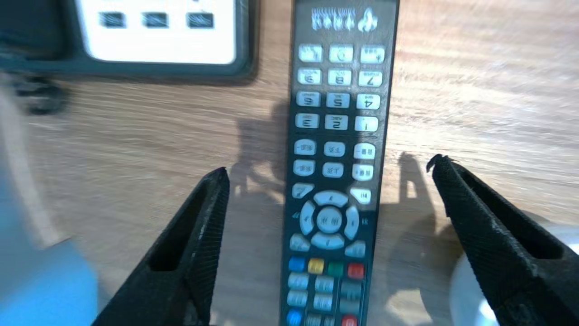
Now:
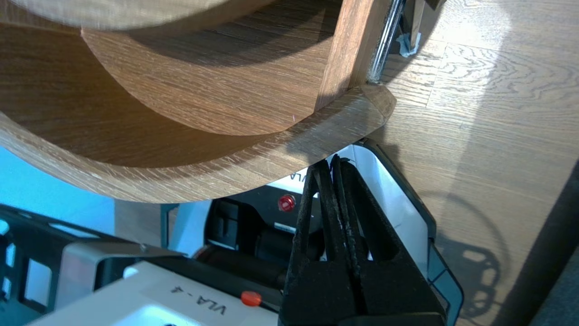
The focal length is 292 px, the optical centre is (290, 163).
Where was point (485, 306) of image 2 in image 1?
out of view
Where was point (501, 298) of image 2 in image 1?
out of view
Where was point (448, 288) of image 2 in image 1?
out of view
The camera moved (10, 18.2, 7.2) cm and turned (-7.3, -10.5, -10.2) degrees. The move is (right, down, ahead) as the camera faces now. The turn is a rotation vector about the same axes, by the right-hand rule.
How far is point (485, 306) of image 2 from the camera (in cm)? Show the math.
Same point in image 1: out of view, so can't triangulate
Estimated depth ≈ 70.0 cm
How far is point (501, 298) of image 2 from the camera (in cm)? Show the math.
Same point in image 1: out of view, so can't triangulate
Estimated depth ≈ 68.2 cm
